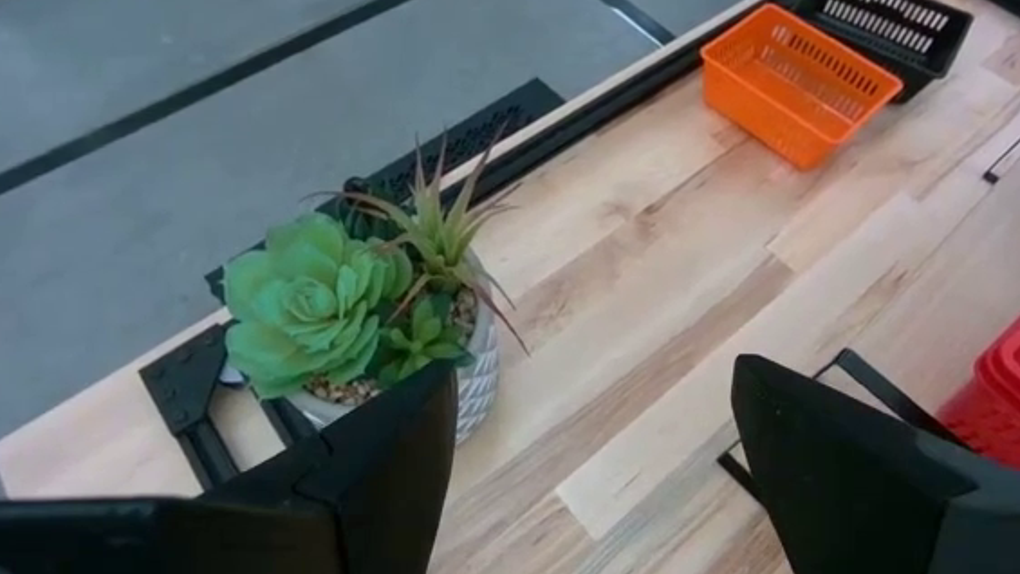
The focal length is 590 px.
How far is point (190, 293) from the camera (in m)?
1.41
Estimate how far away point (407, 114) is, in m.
1.69
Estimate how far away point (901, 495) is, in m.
0.06
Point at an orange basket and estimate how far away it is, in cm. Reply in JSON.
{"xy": [795, 87], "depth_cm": 58.3}
